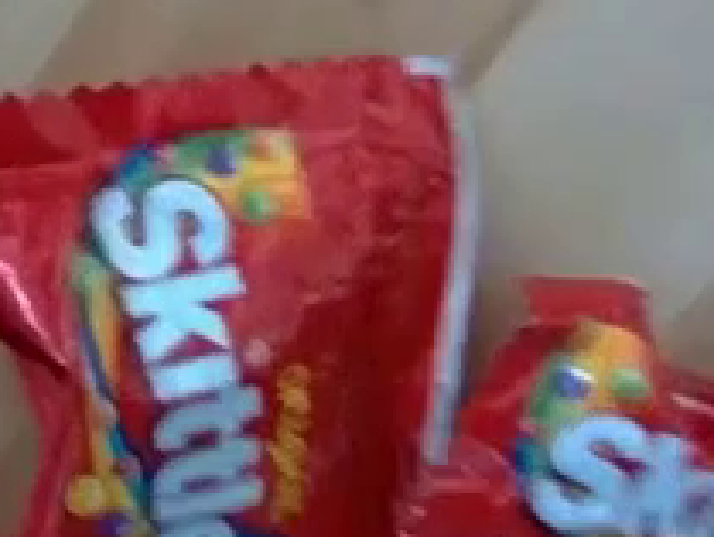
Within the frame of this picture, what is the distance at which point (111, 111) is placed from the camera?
4.67 inches

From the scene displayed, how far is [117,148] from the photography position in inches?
4.63

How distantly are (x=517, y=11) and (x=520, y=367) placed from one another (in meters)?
0.042

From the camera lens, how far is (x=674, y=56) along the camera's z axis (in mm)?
150

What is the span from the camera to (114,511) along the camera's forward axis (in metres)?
0.121

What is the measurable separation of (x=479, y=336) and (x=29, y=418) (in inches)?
2.32

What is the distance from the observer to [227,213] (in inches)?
4.76

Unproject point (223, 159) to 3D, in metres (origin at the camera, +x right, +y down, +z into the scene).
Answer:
(-0.015, -0.012, 0.121)

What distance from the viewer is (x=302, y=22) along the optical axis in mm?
134

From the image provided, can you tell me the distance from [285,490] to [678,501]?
0.148 feet

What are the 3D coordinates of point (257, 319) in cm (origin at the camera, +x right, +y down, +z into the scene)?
(-1.1, 0.6, 12.3)

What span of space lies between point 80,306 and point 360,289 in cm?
3.2

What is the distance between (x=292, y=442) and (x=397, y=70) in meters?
0.043

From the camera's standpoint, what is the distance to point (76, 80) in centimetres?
12.7

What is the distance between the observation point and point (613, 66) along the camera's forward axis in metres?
0.148

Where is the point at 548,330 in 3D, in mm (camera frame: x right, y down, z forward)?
(20, 7, 133)

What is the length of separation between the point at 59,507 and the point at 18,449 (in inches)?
0.70

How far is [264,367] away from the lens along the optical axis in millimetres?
124
